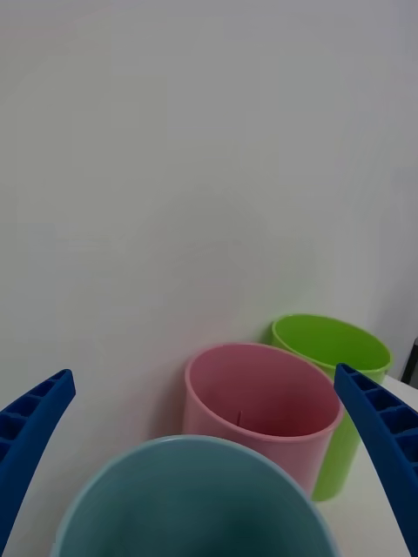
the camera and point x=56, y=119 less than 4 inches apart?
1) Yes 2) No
2) No
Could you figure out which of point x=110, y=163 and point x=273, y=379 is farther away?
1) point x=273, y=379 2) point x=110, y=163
1) point x=273, y=379
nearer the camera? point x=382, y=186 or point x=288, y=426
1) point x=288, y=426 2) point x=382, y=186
1) point x=288, y=426
